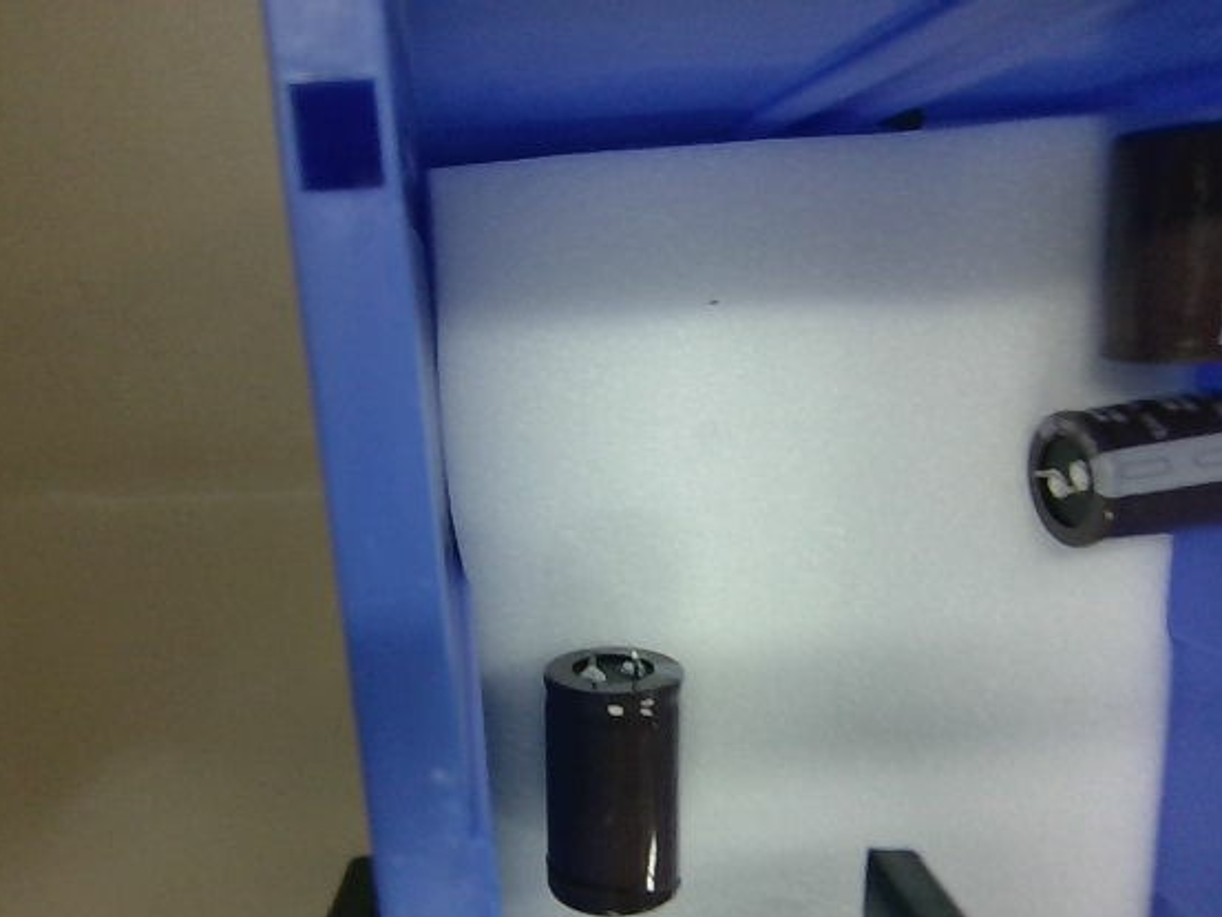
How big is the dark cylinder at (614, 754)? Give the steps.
Real size ≈ 5.9 cm
Endpoints: (614, 648), (614, 915)
Size in the image = 915 - 648 = 267 px
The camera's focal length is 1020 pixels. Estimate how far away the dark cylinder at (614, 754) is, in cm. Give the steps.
Distance = focal length × real size / size in the image = 1020 × 5.9 / 267 = 22.5 cm
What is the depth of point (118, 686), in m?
0.251
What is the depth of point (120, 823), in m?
0.259
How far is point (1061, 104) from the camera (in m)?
0.214
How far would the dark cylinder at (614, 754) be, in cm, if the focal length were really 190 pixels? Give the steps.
Distance = focal length × real size / size in the image = 190 × 5.9 / 267 = 4.2 cm
